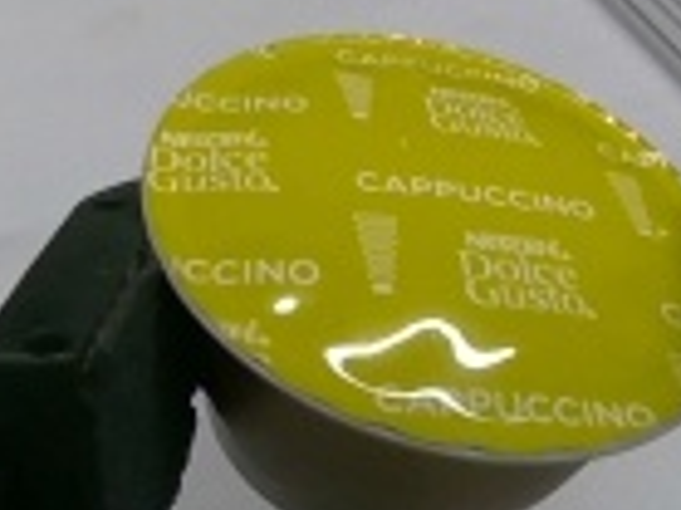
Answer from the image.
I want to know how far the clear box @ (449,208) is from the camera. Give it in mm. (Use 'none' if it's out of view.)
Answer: none
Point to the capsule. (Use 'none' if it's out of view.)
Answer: (438,277)
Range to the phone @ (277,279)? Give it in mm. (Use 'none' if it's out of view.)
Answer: none
